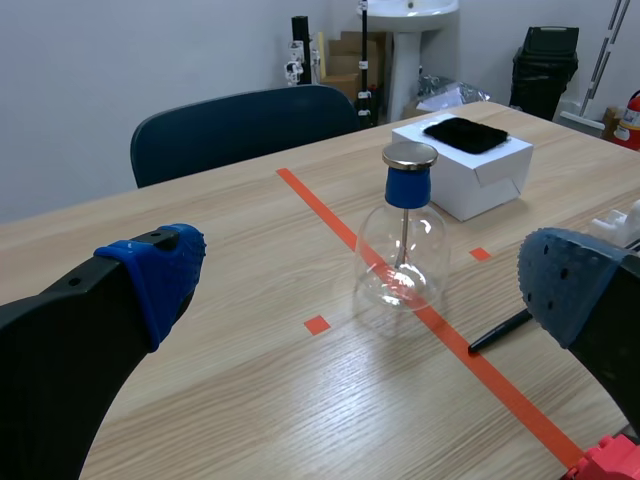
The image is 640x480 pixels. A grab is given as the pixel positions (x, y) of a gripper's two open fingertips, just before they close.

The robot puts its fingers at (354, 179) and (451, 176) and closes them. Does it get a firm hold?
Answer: Yes

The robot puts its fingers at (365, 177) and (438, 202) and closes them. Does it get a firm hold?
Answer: Yes

